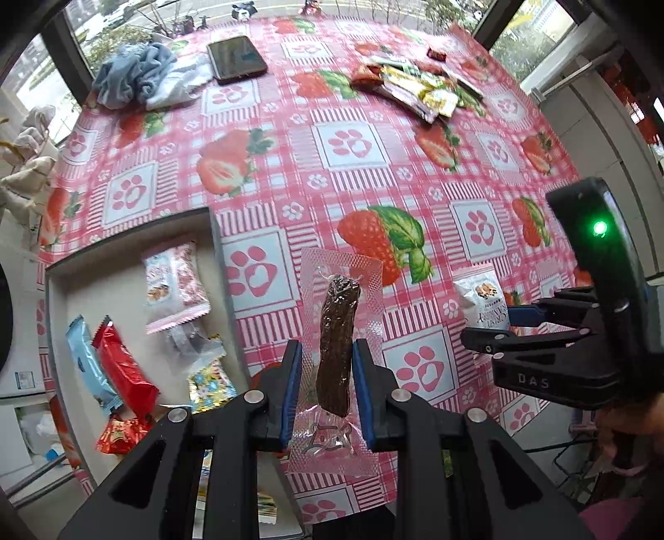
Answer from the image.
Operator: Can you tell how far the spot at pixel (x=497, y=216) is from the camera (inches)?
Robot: It's roughly 10.6 inches from the lens.
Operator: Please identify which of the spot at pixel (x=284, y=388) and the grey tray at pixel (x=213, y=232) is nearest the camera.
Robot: The spot at pixel (x=284, y=388) sits closer.
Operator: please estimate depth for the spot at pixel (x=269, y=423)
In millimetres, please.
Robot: Approximately 66 millimetres.
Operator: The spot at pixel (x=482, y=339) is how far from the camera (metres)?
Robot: The camera is 0.174 metres from the spot at pixel (x=482, y=339).
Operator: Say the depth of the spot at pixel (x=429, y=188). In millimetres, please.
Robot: That's 258 millimetres.
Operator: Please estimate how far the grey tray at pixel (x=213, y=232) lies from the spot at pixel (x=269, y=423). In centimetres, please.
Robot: Roughly 15.7 centimetres in a straight line.
